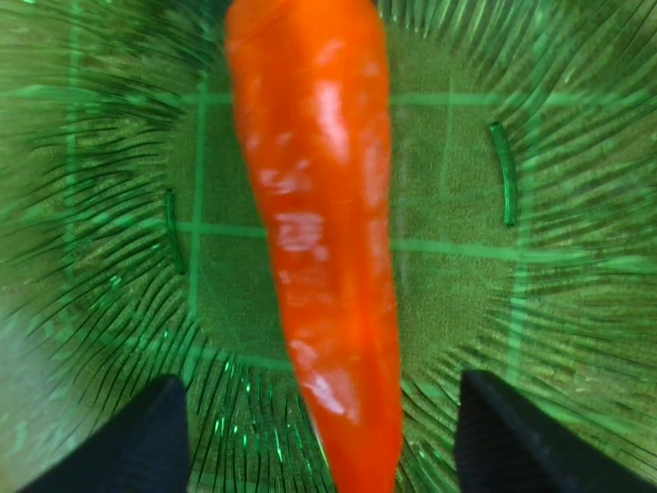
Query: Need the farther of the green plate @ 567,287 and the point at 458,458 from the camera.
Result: the green plate @ 567,287
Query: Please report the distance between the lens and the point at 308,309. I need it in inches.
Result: 5.5 inches
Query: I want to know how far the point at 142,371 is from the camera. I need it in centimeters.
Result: 19.7 centimeters
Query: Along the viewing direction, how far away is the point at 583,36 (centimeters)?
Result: 15.3 centimeters
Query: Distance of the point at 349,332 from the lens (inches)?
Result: 5.4 inches
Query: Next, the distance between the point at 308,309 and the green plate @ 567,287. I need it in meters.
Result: 0.066 meters
